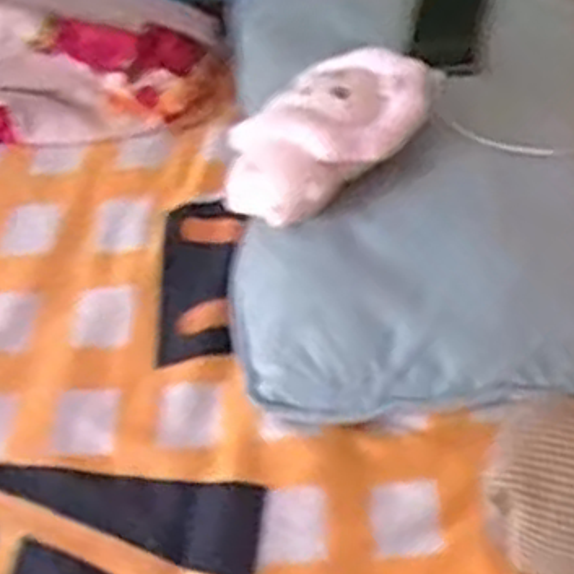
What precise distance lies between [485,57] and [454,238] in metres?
0.28

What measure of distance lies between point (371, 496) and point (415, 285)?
0.588 ft

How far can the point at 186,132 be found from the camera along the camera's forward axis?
1106mm

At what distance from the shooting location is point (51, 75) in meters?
1.10

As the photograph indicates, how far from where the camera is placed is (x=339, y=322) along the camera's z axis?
0.83 m

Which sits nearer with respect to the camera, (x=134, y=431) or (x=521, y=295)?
(x=521, y=295)

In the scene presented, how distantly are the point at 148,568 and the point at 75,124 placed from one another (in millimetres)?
522

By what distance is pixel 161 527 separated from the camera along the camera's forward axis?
2.736 ft

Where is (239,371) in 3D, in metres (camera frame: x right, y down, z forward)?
(-0.042, 0.076, 0.904)

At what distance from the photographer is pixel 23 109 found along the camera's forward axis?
1.11 metres

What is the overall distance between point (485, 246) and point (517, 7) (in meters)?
0.35

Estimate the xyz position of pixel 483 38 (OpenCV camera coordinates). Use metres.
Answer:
(0.202, -0.255, 1.025)

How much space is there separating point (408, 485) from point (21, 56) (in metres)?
0.62

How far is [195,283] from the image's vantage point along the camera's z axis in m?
0.96

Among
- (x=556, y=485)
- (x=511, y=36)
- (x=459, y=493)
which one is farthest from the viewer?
(x=511, y=36)

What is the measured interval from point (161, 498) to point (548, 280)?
1.207 feet

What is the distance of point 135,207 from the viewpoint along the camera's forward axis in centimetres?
101.9

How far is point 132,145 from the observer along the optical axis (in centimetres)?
109.0

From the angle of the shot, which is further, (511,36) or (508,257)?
(511,36)

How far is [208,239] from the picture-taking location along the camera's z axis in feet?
3.28

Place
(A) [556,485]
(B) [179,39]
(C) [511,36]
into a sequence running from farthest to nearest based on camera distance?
(B) [179,39] > (C) [511,36] > (A) [556,485]

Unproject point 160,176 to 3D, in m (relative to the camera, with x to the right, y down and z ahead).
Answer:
(-0.130, -0.114, 1.055)
